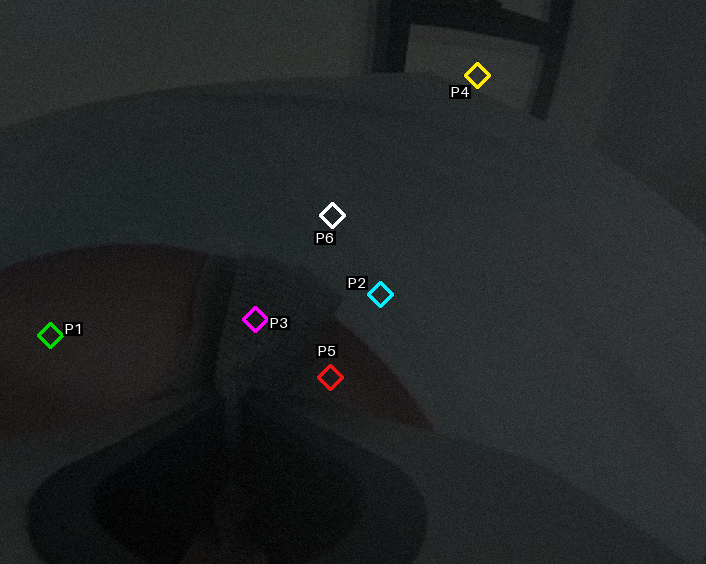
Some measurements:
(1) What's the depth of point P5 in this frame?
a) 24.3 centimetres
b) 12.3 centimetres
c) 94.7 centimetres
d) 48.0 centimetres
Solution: b
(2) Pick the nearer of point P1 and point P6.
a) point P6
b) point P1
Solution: b
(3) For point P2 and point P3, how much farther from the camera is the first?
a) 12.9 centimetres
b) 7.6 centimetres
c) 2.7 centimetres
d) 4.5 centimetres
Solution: b
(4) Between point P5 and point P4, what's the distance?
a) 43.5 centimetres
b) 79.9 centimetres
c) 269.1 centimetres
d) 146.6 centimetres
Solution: d
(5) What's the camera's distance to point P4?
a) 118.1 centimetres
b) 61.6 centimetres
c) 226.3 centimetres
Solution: a
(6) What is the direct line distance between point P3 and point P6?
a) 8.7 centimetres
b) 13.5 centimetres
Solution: b
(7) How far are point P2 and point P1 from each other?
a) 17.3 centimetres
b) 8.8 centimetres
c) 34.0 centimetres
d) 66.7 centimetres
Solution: a
